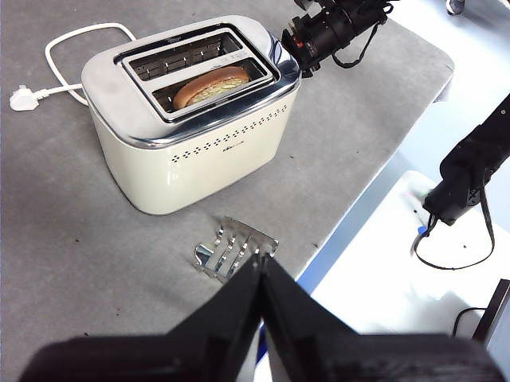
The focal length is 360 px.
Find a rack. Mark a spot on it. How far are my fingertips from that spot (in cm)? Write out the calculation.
Where the fingertips would meet: pixel (263, 278), depth: about 12.3 cm
Rack: pixel (234, 251), depth: about 51.2 cm
Forward = object depth - fingertip depth = 51.2 - 12.3 = 38.9 cm
Right of the fingertips: about -3.8 cm
Down from the fingertips: about 5.5 cm
Straight-line distance = sqrt(forward^2 + right^2 + down^2) = sqrt(38.9^2 + (-3.8)^2 + 5.5^2) = 39.5 cm
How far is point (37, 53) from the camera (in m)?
0.639
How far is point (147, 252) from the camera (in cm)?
49.2
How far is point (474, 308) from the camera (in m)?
0.532
